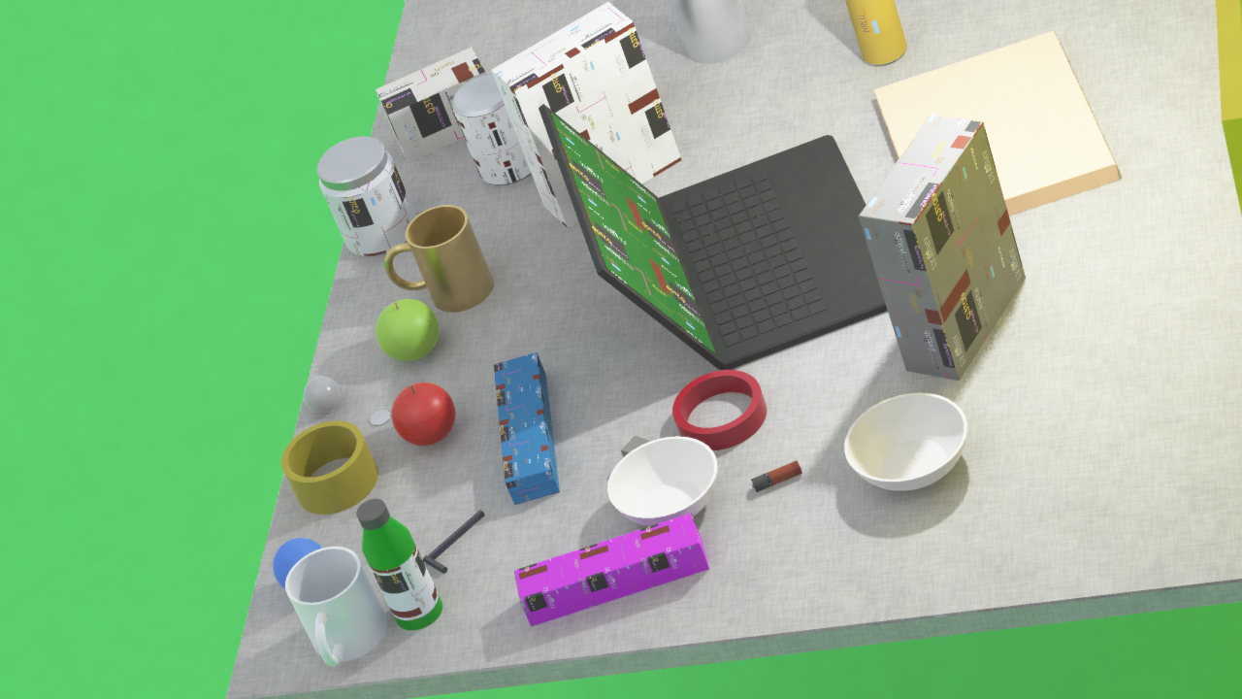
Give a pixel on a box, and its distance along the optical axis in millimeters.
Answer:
(610, 570), 3152 millimeters

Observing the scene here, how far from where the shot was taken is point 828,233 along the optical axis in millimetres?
3481

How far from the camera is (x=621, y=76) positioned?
11.719 feet

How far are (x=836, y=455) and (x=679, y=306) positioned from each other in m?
0.262

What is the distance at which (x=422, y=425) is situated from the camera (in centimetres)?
338.8

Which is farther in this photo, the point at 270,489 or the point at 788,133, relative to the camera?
the point at 270,489

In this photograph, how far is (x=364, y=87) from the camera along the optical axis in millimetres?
5298

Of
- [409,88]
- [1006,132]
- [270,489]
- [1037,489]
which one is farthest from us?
[270,489]

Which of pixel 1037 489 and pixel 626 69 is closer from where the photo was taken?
pixel 1037 489

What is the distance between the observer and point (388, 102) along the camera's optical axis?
3.787m

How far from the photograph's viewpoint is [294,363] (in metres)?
4.812

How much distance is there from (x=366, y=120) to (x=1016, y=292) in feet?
6.813

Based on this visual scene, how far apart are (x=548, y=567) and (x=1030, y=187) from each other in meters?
0.676

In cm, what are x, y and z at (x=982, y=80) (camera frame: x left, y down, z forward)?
(-39.8, -29.7, 358.2)

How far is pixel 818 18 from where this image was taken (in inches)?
149.49

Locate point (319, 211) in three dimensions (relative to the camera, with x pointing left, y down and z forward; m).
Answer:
(0.471, -0.216, 5.079)

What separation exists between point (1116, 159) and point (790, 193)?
14.02 inches

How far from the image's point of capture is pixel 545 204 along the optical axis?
3.666 meters
